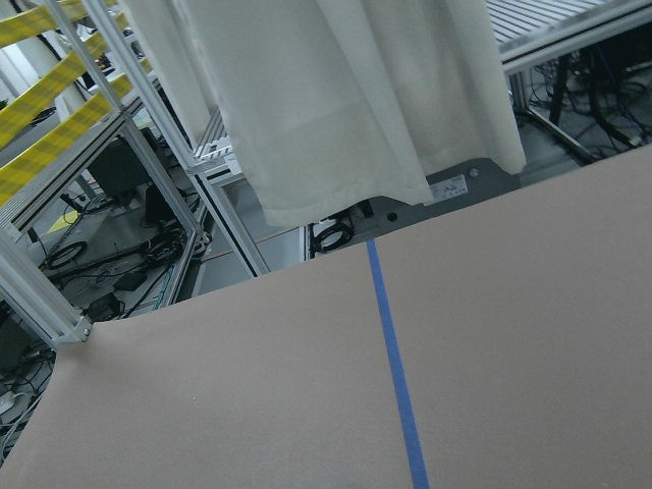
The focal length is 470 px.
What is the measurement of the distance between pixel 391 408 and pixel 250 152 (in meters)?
0.820

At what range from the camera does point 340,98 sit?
1039 millimetres

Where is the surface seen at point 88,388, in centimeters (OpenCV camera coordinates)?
(-26.4, 15.8, 52.5)

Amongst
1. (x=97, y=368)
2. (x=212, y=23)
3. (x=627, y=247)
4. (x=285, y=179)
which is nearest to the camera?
(x=627, y=247)

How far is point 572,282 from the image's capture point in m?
0.396

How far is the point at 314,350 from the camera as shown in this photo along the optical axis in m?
0.445

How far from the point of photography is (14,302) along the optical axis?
0.549 meters

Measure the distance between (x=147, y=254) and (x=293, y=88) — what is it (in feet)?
6.005

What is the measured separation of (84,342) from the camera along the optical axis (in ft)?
1.934

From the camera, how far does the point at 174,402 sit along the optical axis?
0.458 meters

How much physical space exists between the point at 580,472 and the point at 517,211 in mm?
281

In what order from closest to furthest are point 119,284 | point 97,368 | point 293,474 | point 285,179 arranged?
point 293,474
point 97,368
point 285,179
point 119,284

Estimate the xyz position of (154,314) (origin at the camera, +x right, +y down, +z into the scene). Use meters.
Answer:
(-0.215, 0.085, 0.593)

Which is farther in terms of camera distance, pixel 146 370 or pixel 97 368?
pixel 97 368

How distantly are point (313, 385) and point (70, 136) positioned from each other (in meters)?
1.807

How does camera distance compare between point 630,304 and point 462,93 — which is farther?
point 462,93

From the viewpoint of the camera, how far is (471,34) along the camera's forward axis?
880 mm

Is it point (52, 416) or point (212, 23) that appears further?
point (212, 23)

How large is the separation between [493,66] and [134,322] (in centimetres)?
78.3

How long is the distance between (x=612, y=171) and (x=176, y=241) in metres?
2.319

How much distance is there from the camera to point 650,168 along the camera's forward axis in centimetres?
47.2

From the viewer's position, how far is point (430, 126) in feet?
3.509

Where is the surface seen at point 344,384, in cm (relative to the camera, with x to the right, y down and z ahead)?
(1.6, 11.7, 39.9)
